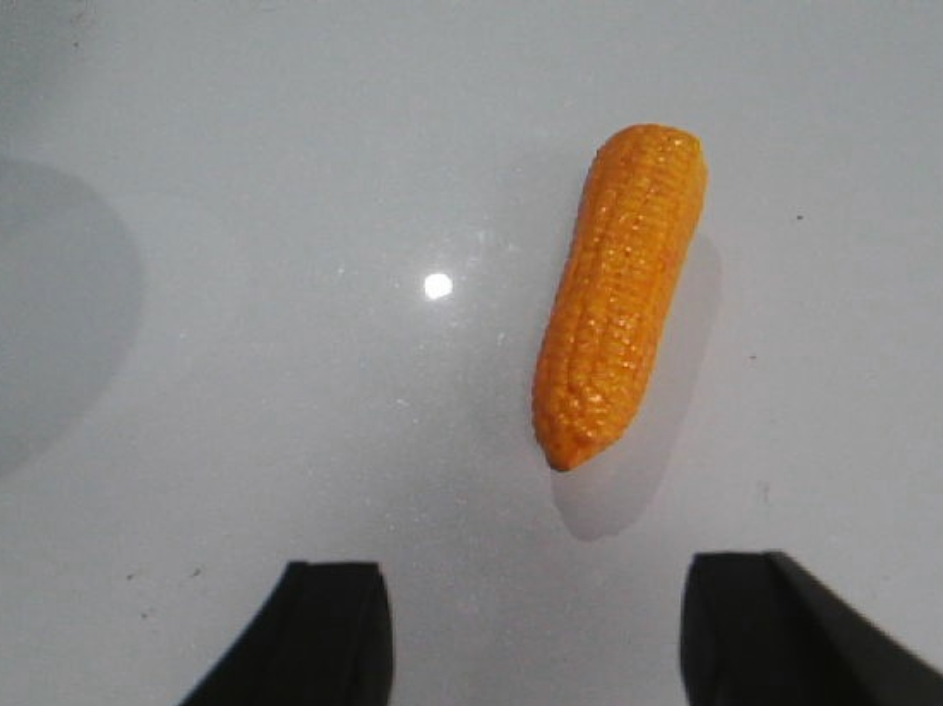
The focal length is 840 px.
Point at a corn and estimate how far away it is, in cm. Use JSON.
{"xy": [643, 197], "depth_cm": 29.6}
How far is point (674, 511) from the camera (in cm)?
29.4
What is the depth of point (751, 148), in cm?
35.7
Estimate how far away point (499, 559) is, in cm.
29.2
